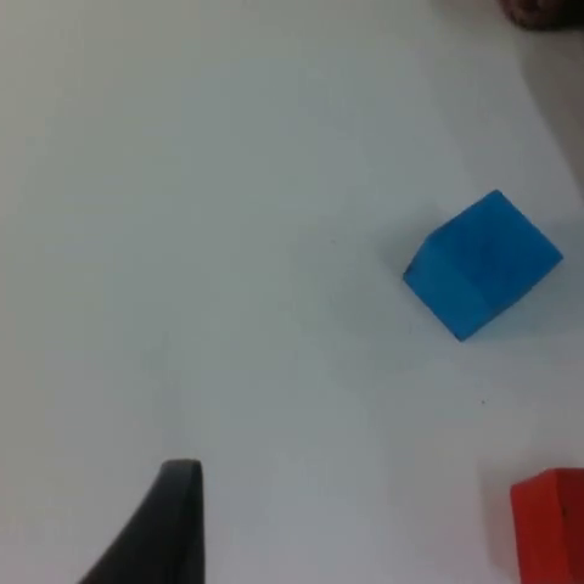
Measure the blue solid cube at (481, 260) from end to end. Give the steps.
Physical span ≈ 6.6 cm
Endpoints: (430, 308), (525, 219)
Span in pixels = √((525 - 430)² + (308 - 219)²) = 130 px
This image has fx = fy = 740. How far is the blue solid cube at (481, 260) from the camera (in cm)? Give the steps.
Distance from the camera = focal length × physical span / span in pixels = 740 × 6.6 / 130 = 37.6 cm
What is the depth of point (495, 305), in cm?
36.8
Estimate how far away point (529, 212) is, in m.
0.449
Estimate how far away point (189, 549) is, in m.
0.085
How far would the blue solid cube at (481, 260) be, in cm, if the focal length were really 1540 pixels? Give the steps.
Distance from the camera = focal length × physical span / span in pixels = 1540 × 6.6 / 130 = 78.2 cm
